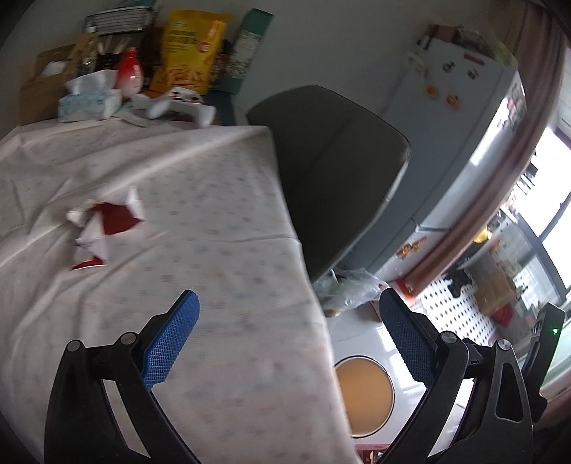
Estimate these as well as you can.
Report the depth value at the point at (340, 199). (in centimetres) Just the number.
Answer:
47.6
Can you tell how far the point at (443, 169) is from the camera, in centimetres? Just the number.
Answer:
73.0
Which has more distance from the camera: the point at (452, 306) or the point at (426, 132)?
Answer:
point at (452, 306)
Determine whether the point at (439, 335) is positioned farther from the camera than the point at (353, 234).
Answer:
no
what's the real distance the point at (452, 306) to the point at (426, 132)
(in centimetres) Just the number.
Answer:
158.1
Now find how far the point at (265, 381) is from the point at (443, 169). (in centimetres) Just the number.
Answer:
94.9
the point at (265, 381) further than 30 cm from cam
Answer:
no
